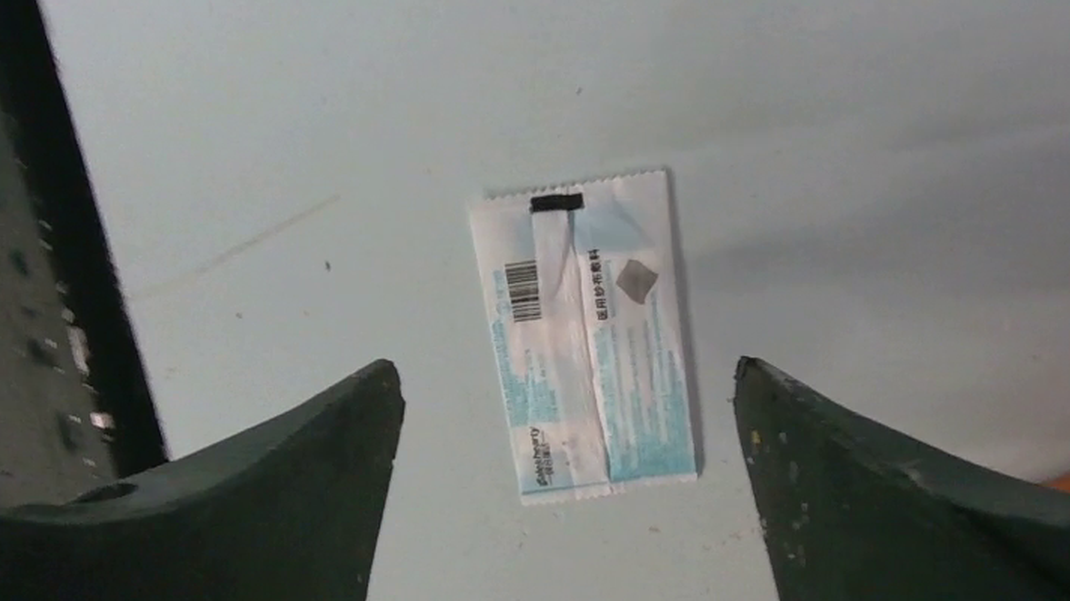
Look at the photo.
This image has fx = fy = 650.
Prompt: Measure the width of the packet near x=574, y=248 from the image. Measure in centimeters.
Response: It measures about 5.9 centimeters.

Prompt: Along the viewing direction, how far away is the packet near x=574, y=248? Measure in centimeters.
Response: Approximately 19.8 centimeters.

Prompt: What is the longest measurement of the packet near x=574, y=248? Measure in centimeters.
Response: 10.4 centimeters, roughly.

